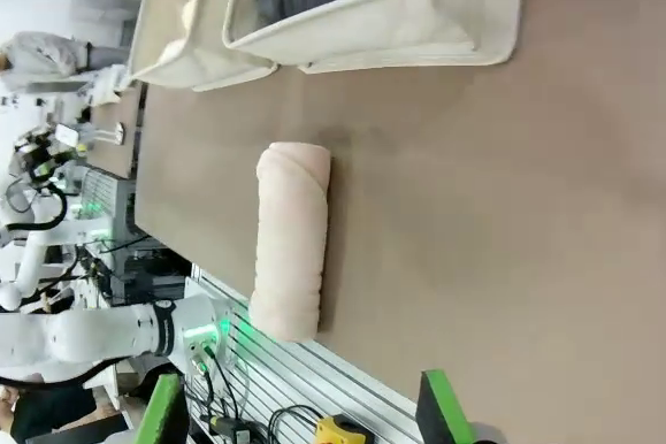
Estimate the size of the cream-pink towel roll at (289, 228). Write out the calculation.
Physical span ~ 21.3 cm
Edges: (284, 341), (294, 142)
Apparent span = sqrt((294 - 284)**2 + (341 - 142)**2) = 199 px
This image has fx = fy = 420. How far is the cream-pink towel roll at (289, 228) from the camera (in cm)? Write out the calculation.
Depth = focal length * physical span / apparent span = 420 * 21.3 / 199 = 45.0 cm
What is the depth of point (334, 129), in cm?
44.8
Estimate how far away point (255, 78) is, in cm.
55.6
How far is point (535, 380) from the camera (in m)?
0.29
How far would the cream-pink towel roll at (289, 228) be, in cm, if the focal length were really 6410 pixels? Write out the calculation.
Depth = focal length * physical span / apparent span = 6410 * 21.3 / 199 = 686.1 cm
